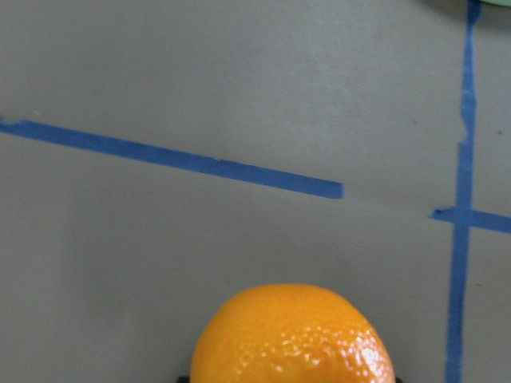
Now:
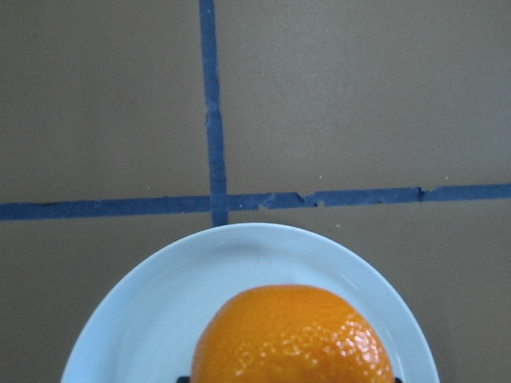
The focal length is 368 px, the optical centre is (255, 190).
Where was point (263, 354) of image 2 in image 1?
moved
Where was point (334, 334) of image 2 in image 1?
moved
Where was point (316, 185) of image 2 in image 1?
out of view
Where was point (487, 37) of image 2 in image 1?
out of view
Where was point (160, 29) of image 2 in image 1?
out of view
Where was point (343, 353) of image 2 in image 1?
moved
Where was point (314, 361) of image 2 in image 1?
moved
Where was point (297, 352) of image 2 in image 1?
moved
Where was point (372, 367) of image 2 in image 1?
moved
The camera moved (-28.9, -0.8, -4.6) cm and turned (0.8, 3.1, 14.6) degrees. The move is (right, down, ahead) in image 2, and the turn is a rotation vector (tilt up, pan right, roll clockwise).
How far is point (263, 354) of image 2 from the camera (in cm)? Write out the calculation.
Match in image 1: it moved, so can't triangulate
Estimated depth ≈ 13.8 cm
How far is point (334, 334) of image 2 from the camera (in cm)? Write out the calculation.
Match in image 1: it moved, so can't triangulate
Estimated depth ≈ 14.6 cm
